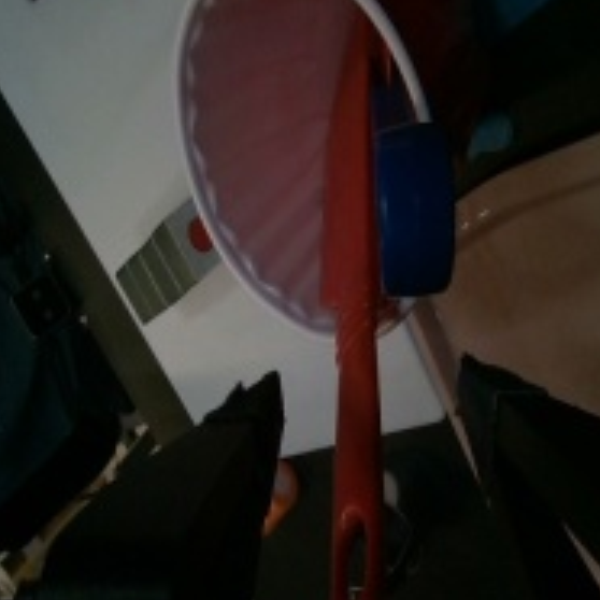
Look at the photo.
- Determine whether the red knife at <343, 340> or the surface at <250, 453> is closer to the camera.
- the surface at <250, 453>
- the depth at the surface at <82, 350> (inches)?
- approximately 29.5in
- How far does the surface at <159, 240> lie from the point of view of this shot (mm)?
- approximately 340mm
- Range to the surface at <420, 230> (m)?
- approximately 0.094m
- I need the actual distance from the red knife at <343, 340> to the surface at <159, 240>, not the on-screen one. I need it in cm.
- approximately 21.3cm
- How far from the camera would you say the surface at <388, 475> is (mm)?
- approximately 360mm
